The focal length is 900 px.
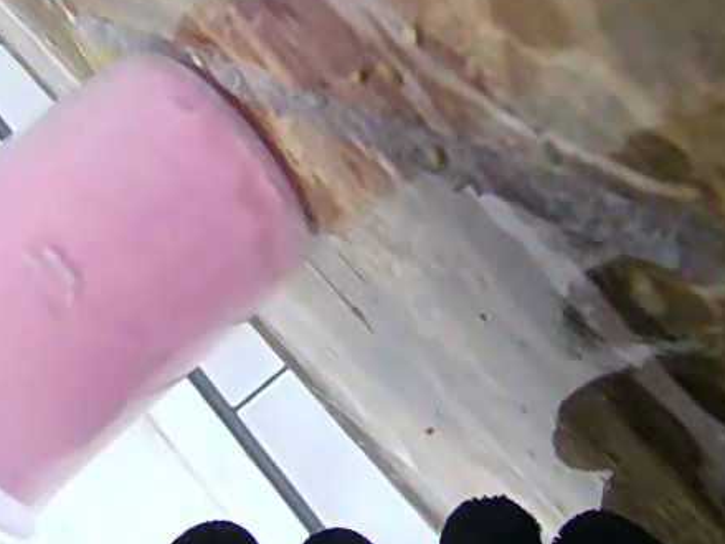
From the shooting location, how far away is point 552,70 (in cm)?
9.2

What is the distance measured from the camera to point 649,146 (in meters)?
0.088

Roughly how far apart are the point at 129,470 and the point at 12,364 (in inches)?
12.90

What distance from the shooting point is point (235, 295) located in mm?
173

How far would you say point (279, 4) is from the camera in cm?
13.1

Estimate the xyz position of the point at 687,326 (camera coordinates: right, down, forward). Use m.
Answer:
(0.036, 0.006, 0.104)

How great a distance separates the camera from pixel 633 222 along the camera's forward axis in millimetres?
99

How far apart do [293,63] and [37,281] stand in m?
0.057

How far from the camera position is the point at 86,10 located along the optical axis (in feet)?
0.719

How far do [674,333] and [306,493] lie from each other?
0.386 metres

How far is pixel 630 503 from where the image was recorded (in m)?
0.158

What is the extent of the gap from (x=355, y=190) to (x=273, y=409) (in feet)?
1.121

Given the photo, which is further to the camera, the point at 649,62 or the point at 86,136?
the point at 86,136

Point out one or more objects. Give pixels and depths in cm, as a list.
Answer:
- cup (63,276): 15.2 cm

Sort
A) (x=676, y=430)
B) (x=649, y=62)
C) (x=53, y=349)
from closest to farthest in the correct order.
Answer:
1. (x=649, y=62)
2. (x=676, y=430)
3. (x=53, y=349)

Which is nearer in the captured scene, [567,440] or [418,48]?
[418,48]

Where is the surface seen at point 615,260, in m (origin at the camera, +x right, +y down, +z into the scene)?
(0.029, -0.001, 0.107)

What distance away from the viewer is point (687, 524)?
0.473 ft
